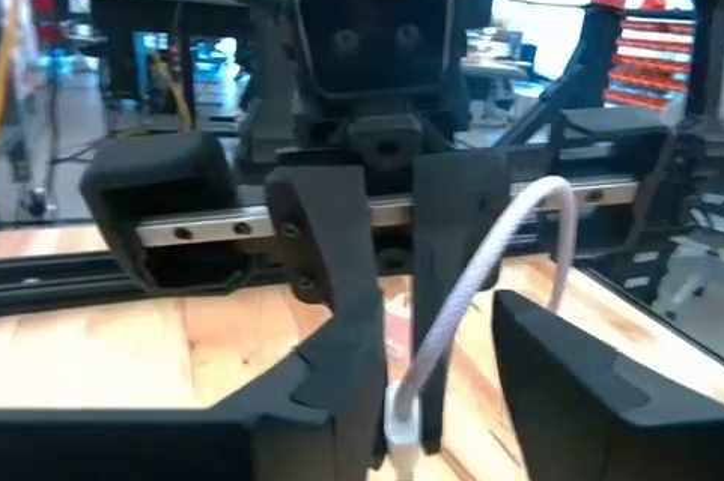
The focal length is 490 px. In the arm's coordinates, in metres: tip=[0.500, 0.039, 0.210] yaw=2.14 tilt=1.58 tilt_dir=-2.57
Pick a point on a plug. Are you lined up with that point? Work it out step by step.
Plug: pixel (402, 430)
Where the gripper would land, going straight down: (438, 375)
Error right in the picture ≈ -0.008 m
Error up in the picture ≈ -0.010 m
Picture right, in the arm's axes = (cos(yaw), sin(yaw)) = (cos(2.14), sin(2.14)) = (-0.539, 0.842)
Picture up, in the arm's axes = (-sin(yaw), cos(yaw)) = (-0.842, -0.539)
Move = error right · picture right + error up · picture up = -0.008 · (-0.539, 0.842) + (-0.010) · (-0.842, -0.539) = (0.013, -0.001) m
Goal = tip + move = (0.500, 0.039) + (0.013, -0.001) = (0.513, 0.038) m
Distance to move = √(0.013² + (-0.001)²) = 0.013 m
Lined up (within 0.02 m)? 0.013 < 0.02, so yes
